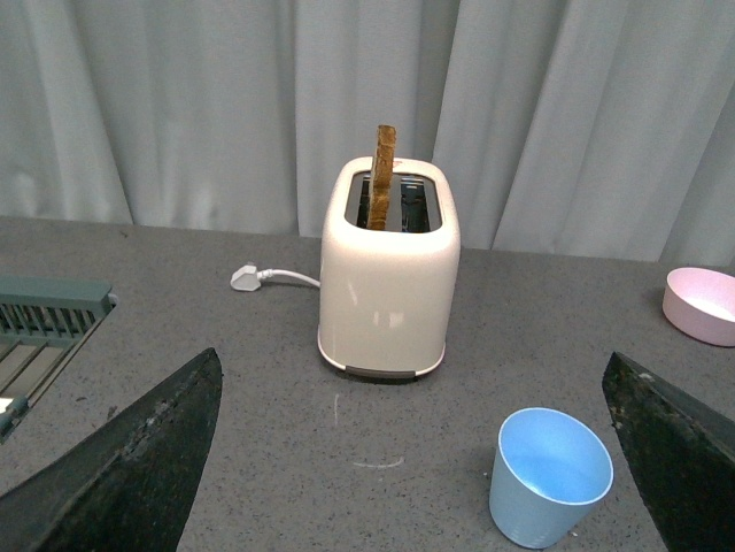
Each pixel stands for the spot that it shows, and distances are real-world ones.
Q1. Determine the distance from the spot at (28, 66) to the spot at (489, 282).
A1. Approx. 71.1 centimetres.

Q2. Need to know the nearer one: the spot at (363, 16) or the spot at (489, 282).
A2. The spot at (363, 16).

Q3. How far is the spot at (353, 199) from where the picture was taken?
A3. Approx. 46.5 centimetres.

Q4. Which is the more faraway one, the spot at (420, 526) or the spot at (391, 370)?
A4. The spot at (391, 370).

